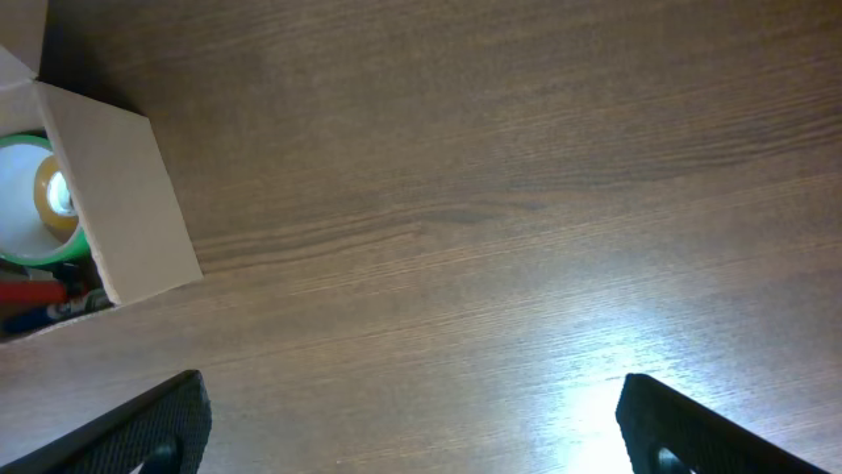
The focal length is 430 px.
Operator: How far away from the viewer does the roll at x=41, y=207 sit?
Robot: Somewhere near 331 mm.
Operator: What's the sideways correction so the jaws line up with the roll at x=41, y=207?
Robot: Estimate: 296 mm to the left.
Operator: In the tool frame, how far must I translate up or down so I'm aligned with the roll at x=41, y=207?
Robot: Shift 46 mm down.
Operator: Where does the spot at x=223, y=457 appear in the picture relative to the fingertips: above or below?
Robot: The spot at x=223, y=457 appears below the fingertips in the picture.
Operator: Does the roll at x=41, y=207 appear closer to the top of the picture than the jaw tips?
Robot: Yes.
